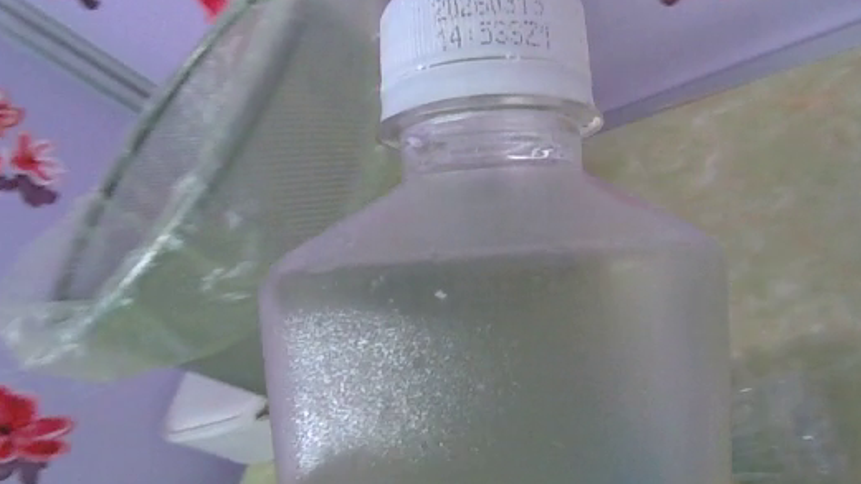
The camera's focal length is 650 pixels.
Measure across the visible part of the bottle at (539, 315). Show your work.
True size ~ 5.1 cm
Endpoints: (263, 318), (726, 313)
Size in the image = sqrt((726 - 263)**2 + (318 - 313)**2) = 463 px
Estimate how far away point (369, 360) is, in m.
0.064
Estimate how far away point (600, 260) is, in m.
0.063
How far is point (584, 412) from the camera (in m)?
0.062
